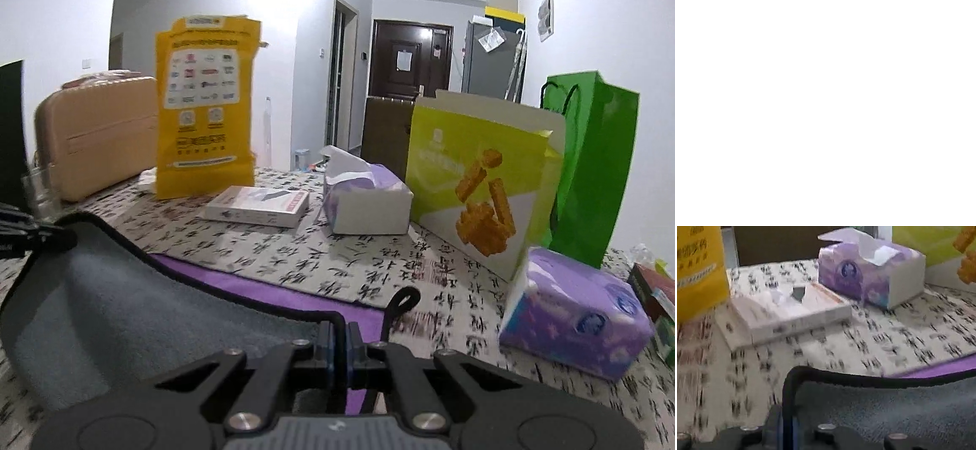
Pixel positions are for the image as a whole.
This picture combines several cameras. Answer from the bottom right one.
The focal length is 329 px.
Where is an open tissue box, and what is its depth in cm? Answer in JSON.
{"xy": [869, 273], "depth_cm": 42.4}
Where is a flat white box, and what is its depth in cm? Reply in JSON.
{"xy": [786, 312], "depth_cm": 39.1}
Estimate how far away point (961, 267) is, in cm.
46.0
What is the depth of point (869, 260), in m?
0.41
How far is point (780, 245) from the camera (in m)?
1.18
